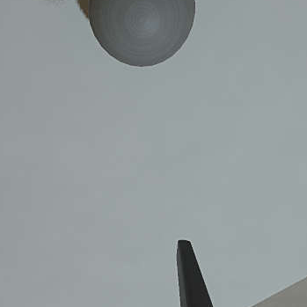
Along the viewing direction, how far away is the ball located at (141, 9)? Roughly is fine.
18 cm

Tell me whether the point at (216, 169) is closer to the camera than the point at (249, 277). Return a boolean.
True

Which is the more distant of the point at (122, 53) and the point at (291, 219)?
The point at (291, 219)

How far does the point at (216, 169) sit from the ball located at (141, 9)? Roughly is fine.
18 cm

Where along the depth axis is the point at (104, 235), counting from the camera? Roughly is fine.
36 cm

